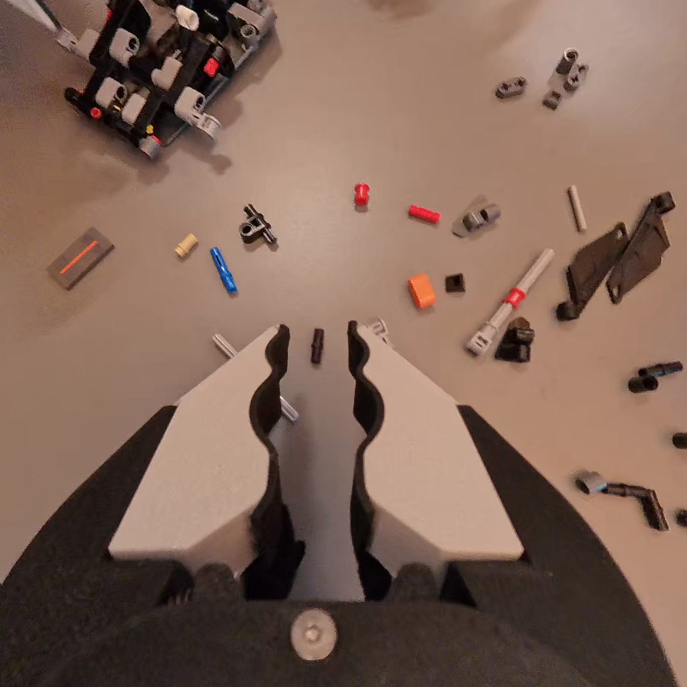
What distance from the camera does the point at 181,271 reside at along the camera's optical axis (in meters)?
0.194

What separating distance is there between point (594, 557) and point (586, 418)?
0.442ft

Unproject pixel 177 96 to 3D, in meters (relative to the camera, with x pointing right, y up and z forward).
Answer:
(-0.083, 0.122, 0.195)

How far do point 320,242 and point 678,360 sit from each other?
0.174m

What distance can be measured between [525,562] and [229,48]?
27.1cm

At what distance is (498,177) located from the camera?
0.210 m

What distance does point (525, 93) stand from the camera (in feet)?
0.728

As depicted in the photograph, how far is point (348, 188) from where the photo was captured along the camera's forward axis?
0.679ft

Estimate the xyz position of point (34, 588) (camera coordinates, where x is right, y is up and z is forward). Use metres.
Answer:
(-0.046, -0.036, 0.052)

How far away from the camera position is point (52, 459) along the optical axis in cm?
17.0

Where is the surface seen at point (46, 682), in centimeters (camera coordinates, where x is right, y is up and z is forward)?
(-3.4, -3.9, 4.0)

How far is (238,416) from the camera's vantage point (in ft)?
0.287

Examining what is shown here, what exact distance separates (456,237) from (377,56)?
116 millimetres

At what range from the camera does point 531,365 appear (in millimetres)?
185

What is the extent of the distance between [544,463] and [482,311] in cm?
7.3

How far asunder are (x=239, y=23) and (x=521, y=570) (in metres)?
0.270

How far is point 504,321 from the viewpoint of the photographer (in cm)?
19.0

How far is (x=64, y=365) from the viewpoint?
0.593 feet
